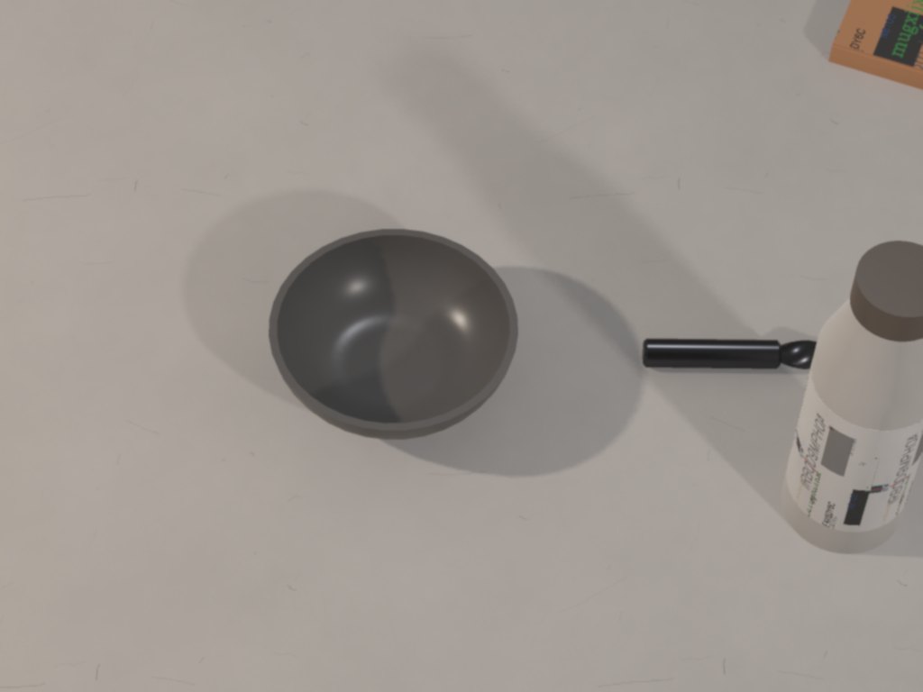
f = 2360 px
Prompt: Who's farther from the camera here, the bottle located at <862, 409> or the bowl located at <393, 332>?
Response: bowl

Prompt: depth of the spot at <795, 100>
(in centimetres)
Response: 95.3

Prompt: Tell me how far into the scene the spot at <672, 359> sits, measured from the camera. (in centimetres)
Response: 86.8

Prompt: Give me the depth of the spot at <323, 77>. (in centimetres)
Response: 95.6

Prompt: How far into the scene is the spot at <396, 404>, counting from the camera, in centimetres?
Response: 85.9

Prompt: In three-dimensional space, how far apart are the spot at <672, 359> and the bottle located at <862, 409>, in centimetres?
Response: 12.1

Prompt: How far is the bowl located at <393, 332> located from the spot at <269, 331>, in centimetres?
Response: 5.3

